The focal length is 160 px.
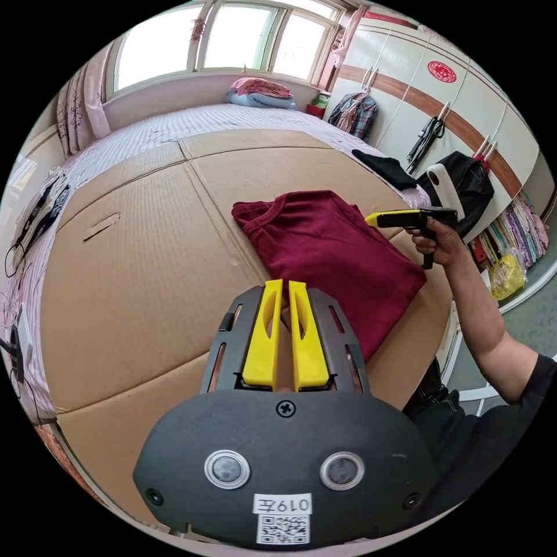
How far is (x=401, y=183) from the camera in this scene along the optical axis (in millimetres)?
646

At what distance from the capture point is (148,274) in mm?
214

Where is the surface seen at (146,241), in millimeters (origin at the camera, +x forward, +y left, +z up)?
(240, 255, 78)

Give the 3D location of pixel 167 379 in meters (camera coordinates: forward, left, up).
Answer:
(0.158, 0.147, -0.123)

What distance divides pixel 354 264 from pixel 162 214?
394 millimetres

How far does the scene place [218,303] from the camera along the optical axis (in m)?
0.219

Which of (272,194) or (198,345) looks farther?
(272,194)

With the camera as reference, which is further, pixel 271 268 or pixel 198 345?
pixel 271 268

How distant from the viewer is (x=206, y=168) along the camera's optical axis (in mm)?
376

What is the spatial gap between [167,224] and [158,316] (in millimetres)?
185

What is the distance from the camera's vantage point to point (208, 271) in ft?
0.781

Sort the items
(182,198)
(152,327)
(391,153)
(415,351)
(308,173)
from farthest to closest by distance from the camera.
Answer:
(391,153)
(308,173)
(182,198)
(415,351)
(152,327)

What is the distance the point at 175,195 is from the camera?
0.305 metres

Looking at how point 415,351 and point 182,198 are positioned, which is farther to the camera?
point 182,198

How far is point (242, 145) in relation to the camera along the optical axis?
49.2 cm

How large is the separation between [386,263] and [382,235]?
0.078 meters

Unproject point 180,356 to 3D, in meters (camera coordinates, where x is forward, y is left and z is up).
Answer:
(0.176, 0.131, -0.095)

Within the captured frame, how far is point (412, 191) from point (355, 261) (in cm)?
98.7

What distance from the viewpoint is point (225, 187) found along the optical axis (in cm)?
34.4

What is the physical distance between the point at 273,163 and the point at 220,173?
180 millimetres

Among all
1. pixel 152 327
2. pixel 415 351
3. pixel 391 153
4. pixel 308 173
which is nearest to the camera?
pixel 152 327

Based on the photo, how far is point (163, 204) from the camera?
287mm

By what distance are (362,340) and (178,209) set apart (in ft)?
1.381
